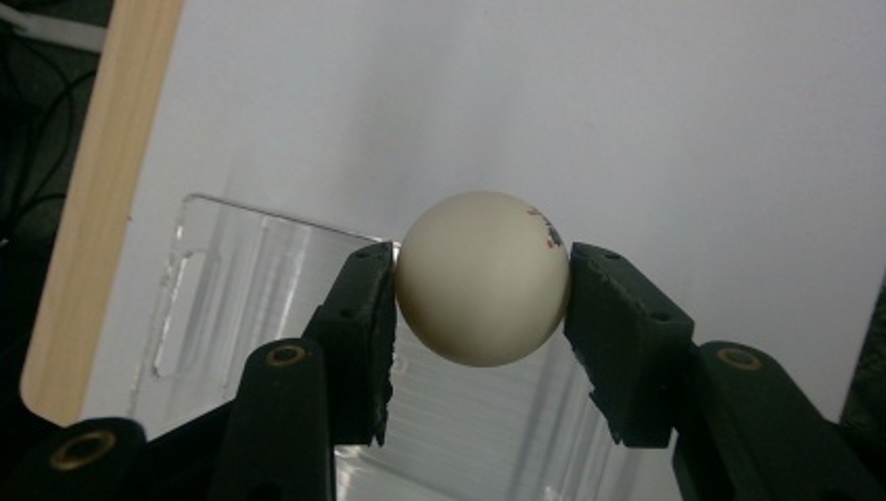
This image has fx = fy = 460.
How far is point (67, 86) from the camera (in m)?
1.319
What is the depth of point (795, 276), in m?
0.261
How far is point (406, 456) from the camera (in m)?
0.312
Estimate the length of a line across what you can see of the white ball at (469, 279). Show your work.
Actual size: about 3.3 cm
Edge pixels: (398, 279), (567, 279)
Size in the image = 567 - 398 = 169 px
